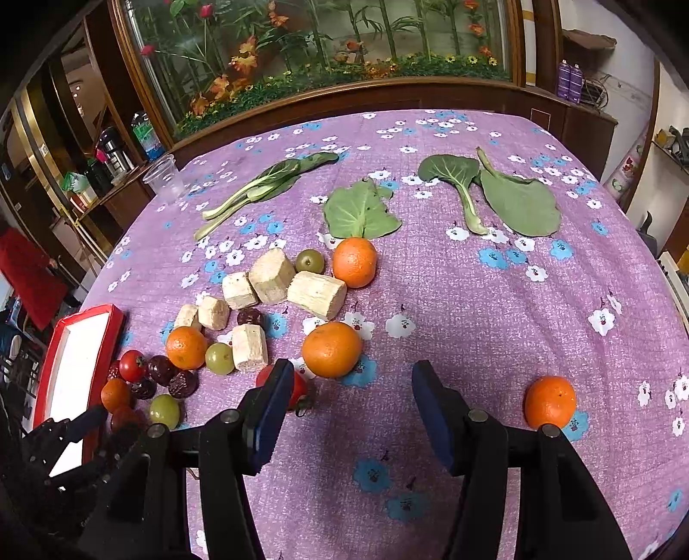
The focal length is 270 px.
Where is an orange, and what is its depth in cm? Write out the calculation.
Location: (331, 350)
Endpoints: (309, 369), (355, 331)
Span in pixels = sqrt((355 - 309)^2 + (369 - 331)^2) = 60 px
Physical span: about 3.5 cm
Depth = focal length * physical span / span in pixels = 270 * 3.5 / 60 = 15.8 cm
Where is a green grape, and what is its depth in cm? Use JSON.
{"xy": [218, 354], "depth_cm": 16.7}
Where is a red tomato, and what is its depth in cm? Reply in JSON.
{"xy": [132, 364], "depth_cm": 17.4}
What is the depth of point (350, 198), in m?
0.256
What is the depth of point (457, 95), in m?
0.864
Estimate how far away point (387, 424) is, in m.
0.141
